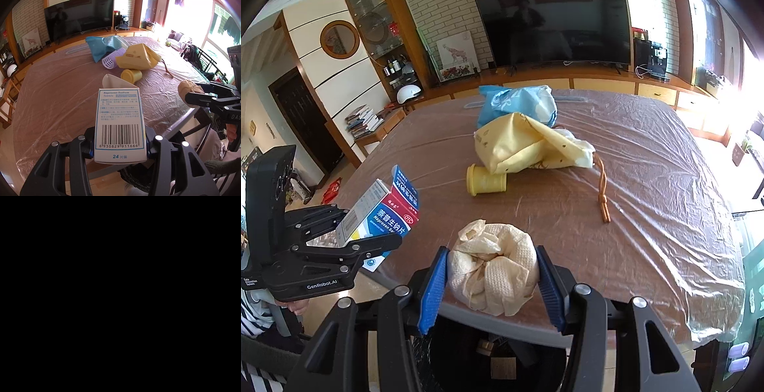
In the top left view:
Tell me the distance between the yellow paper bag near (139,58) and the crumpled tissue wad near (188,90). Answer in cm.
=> about 10.9 cm
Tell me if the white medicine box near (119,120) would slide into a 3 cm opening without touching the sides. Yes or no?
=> no
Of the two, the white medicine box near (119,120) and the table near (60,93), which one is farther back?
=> the table
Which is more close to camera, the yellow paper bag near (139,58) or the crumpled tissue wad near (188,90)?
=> the crumpled tissue wad
